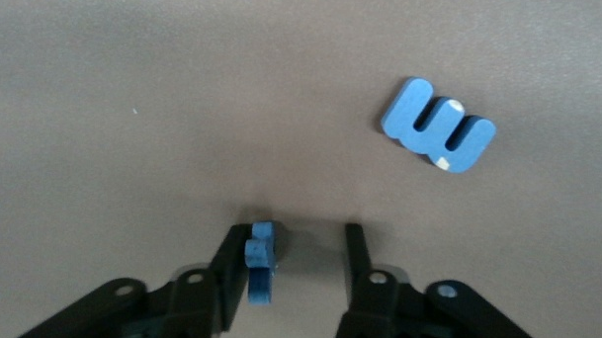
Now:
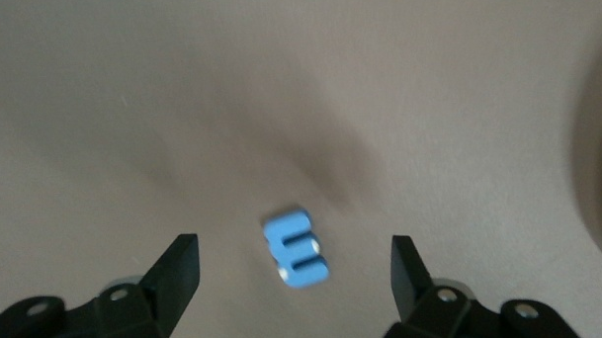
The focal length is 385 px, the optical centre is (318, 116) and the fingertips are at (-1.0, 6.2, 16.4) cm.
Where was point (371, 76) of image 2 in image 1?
out of view
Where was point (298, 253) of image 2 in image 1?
[441, 128]
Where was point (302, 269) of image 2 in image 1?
[458, 142]
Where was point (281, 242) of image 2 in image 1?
[412, 128]
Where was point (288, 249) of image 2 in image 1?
[424, 131]
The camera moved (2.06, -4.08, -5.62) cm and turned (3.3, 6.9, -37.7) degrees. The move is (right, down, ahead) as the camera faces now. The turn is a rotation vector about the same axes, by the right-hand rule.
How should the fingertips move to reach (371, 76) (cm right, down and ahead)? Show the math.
In image 1: out of view, so can't triangulate
Estimated depth ≈ 19.3 cm
Right of the camera = (x - centre x) · depth / focal length = (371 - 318) · 19.3 / 385 = 2.7 cm
Down from the camera = (y - centre y) · depth / focal length = (76 - 116) · 19.3 / 385 = -2.0 cm
Offset = (right, down, depth) - fingertips = (2.7, -2.0, 19.3) - (-1.0, 6.2, 16.4) = (3.7, -8.2, 2.9) cm
Between the fingers? no
